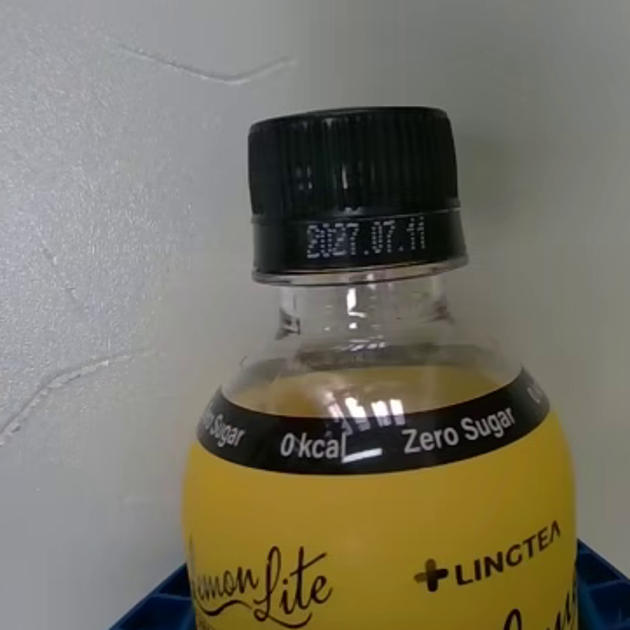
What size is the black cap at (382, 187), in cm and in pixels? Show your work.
Real size ≈ 3.0 cm
Edges: (251, 198), (457, 182)
Size in pixels = √((457 - 251)² + (198 - 182)²) = 207 px
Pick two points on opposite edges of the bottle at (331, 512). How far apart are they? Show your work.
Real size ≈ 5.5 cm
Edges: (185, 515), (572, 509)
Size in pixels = √((572 - 185)² + (515 - 509)²) = 387 px
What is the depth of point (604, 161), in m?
0.15
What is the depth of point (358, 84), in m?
0.13
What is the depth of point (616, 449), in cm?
16.3
